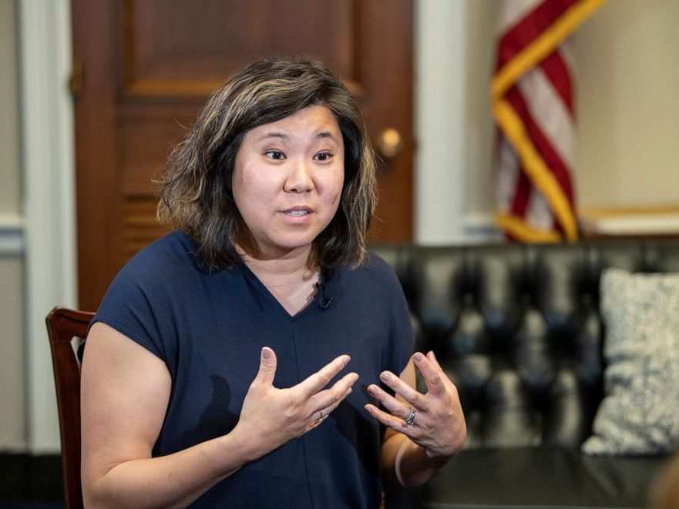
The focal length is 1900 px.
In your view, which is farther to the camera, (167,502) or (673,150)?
(673,150)

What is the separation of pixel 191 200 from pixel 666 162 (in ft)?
13.2

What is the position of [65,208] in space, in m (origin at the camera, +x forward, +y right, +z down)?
(6.86, -0.99, -0.17)

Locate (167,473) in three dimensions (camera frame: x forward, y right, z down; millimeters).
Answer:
(2789, -252, 321)

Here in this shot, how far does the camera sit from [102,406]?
2.86 meters

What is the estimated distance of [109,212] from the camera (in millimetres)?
6930

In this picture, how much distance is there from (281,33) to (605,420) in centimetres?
246

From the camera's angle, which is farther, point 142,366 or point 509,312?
point 509,312

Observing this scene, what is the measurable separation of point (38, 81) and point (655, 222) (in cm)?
230

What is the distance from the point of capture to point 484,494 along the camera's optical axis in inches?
170

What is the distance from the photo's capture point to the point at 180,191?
10.7 feet

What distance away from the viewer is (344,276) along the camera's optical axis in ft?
11.4

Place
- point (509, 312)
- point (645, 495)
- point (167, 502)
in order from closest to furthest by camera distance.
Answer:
point (167, 502) → point (645, 495) → point (509, 312)

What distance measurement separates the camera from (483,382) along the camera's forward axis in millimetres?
5035

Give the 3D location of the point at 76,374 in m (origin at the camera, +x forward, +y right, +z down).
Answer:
(3.44, -0.48, 0.22)

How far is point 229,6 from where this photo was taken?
6738 mm

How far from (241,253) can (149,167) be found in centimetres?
366

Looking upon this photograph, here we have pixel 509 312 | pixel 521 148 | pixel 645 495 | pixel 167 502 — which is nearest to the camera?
pixel 167 502

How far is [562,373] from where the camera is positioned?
5063 millimetres

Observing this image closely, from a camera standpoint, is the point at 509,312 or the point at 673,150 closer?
the point at 509,312

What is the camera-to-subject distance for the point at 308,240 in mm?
3137

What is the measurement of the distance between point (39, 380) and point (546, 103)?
2170 millimetres

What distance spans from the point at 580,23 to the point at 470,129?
0.55 metres
